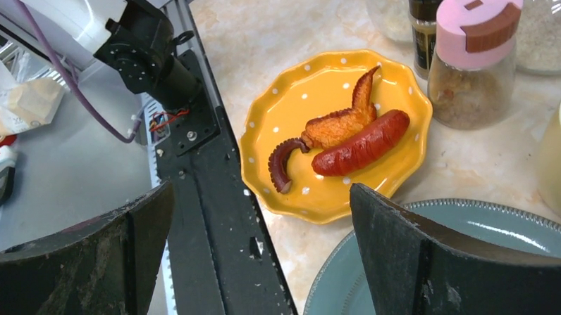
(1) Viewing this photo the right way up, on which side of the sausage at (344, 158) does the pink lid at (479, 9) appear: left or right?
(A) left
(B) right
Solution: (B) right
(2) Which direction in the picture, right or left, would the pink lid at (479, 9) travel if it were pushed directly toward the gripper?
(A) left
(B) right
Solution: (A) left
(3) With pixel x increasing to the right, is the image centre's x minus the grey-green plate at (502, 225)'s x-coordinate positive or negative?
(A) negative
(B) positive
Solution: (A) negative
